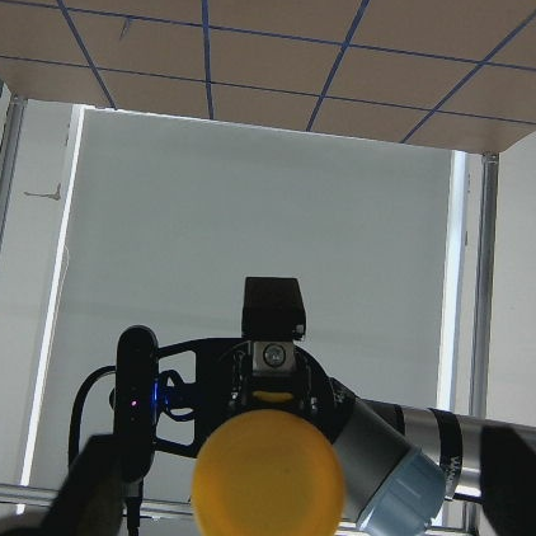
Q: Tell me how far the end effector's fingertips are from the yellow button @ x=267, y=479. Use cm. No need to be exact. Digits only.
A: 11
